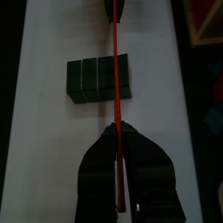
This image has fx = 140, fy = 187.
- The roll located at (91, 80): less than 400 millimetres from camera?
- Yep.
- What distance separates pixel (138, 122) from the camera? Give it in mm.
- 192 millimetres.
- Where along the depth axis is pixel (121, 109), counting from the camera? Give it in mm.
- 197 millimetres.
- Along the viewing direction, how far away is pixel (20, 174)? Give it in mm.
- 187 millimetres.
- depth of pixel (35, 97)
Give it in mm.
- 208 millimetres.
